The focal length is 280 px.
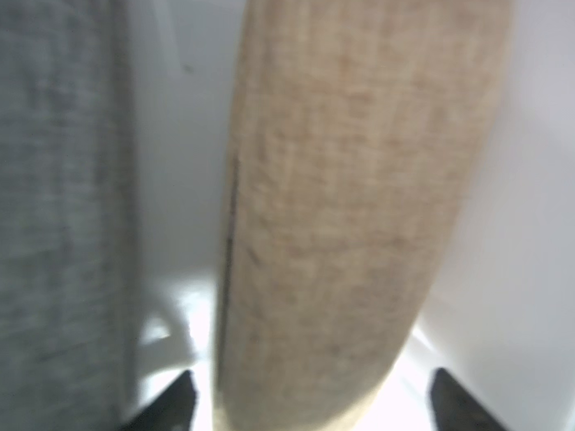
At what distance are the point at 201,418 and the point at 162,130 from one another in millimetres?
96

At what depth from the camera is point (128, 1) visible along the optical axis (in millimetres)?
59

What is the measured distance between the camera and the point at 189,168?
0.244 feet

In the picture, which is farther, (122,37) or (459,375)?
(459,375)

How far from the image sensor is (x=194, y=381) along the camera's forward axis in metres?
0.094

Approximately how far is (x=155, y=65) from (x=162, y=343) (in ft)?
0.243

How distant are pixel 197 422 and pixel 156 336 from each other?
4.1cm

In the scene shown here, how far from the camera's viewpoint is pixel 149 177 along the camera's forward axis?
0.235 feet

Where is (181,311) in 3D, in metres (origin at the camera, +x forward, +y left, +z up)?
(0.087, 0.033, -0.028)

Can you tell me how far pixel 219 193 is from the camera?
0.261 ft

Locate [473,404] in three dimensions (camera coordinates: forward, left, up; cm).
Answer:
(7.1, -5.1, -4.9)

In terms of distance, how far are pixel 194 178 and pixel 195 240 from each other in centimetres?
1.7

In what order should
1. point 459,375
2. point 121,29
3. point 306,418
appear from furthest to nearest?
point 459,375 → point 306,418 → point 121,29

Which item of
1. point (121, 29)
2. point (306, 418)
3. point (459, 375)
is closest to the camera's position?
point (121, 29)

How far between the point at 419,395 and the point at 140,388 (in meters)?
0.147

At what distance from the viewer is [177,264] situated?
0.271ft

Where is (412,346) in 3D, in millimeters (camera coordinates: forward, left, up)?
(138, -66, -64)

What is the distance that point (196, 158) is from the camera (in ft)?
0.243

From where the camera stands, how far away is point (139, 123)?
0.067 m

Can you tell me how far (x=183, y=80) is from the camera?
6.6 centimetres

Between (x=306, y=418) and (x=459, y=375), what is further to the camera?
(x=459, y=375)

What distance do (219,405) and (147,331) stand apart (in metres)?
0.031
